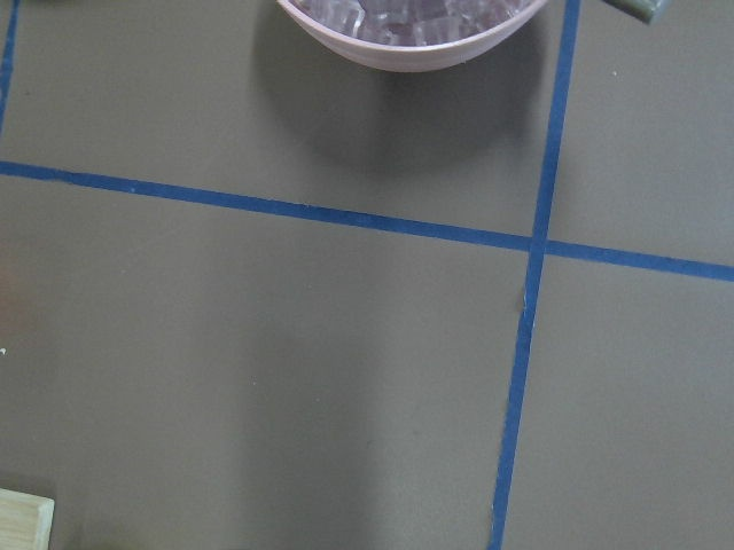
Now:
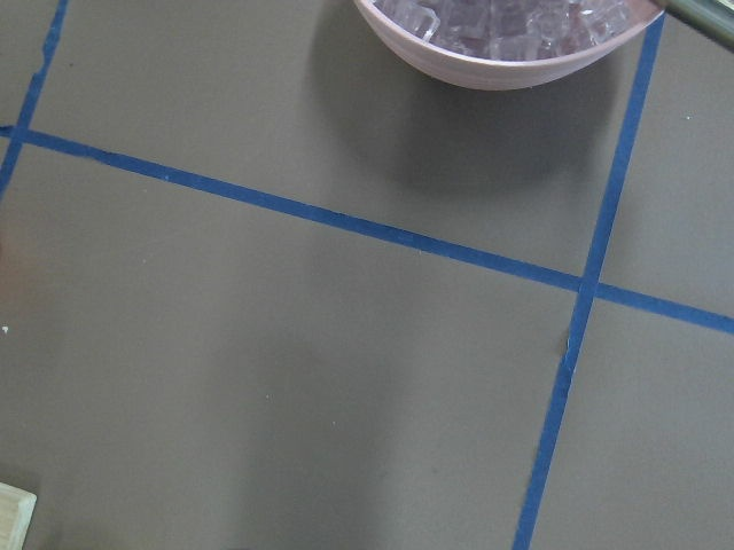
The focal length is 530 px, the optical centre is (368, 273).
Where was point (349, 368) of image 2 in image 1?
[326, 348]
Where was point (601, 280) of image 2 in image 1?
[549, 237]
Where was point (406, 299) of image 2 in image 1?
[371, 277]
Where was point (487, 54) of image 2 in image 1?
[414, 38]
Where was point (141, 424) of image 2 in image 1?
[141, 423]
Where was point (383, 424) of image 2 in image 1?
[363, 395]
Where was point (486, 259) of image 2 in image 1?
[441, 231]
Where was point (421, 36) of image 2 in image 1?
[349, 29]
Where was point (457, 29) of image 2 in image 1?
[383, 16]
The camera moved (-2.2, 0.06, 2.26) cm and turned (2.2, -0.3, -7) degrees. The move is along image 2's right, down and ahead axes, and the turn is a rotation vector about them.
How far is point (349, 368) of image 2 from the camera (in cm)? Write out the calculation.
In image 1: (326, 348)
Lens distortion: small
Without the rotation = (326, 348) rotated by (-2.2, 0.3, 7) degrees = (318, 363)
Parallax in x = 318 - 349 = -31 px
Pixels from centre = 318 - 368 = -50 px
Depth = (focal length * move right - pixels from centre * move ahead) / parallax = (530 * (-2.2) - (-50) * 2.26) / (-31) = (-1166 - (-113)) / (-31) = -1053 / (-31) = 34.0 cm
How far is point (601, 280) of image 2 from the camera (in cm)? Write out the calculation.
In image 1: (549, 237)
Lens distortion: small
Without the rotation = (549, 237) rotated by (-2.2, 0.3, 7) degrees = (554, 280)
Parallax in x = 554 - 601 = -47 px
Pixels from centre = 554 - 368 = 186 px
Depth = (focal length * move right - pixels from centre * move ahead) / parallax = (530 * (-2.2) - 186 * 2.26) / (-47) = (-1166 - 420.36) / (-47) = -1586.36 / (-47) = 33.8 cm
